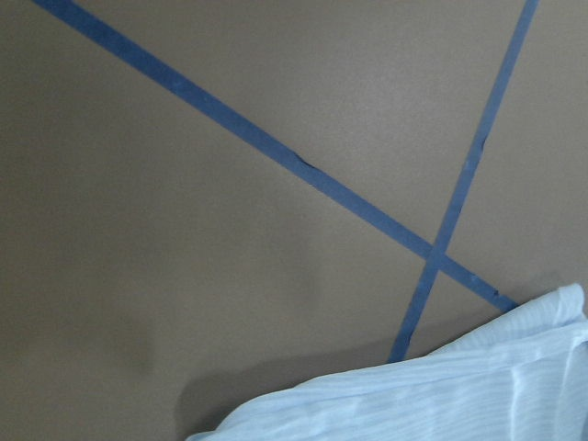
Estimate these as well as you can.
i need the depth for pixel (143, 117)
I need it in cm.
18.6 cm
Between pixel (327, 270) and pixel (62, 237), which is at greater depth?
pixel (327, 270)
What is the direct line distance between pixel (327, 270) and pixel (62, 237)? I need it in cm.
12.0 cm
